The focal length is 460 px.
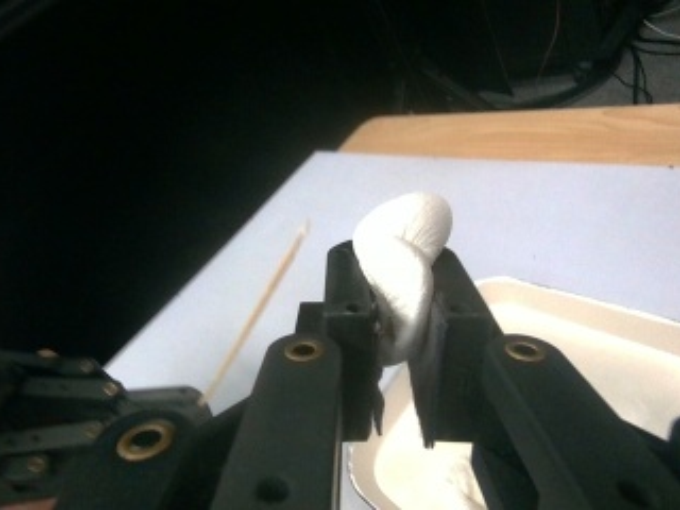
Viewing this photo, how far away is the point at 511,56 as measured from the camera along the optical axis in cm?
139.5

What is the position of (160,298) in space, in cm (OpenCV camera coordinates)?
(-44.9, 10.9, 115.4)

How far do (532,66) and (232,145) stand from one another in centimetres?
93.8

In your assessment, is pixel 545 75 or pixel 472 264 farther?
pixel 545 75

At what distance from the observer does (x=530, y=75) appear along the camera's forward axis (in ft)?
4.68

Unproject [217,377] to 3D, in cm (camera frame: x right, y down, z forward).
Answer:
(-10.3, 10.3, 38.8)

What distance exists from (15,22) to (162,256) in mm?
552

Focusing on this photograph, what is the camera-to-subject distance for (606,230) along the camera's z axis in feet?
0.95

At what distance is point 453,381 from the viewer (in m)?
0.08

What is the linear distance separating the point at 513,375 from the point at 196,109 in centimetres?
118.0

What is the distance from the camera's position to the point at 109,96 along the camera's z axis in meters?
1.01

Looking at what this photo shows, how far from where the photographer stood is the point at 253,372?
1.207ft

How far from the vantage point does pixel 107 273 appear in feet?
3.51

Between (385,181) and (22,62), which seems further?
(22,62)

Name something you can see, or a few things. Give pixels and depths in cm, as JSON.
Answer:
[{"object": "skewer", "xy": [258, 309], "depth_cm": 42.6}]

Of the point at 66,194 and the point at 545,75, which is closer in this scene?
the point at 66,194

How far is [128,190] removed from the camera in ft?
3.50

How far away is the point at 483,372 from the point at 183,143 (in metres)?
1.16
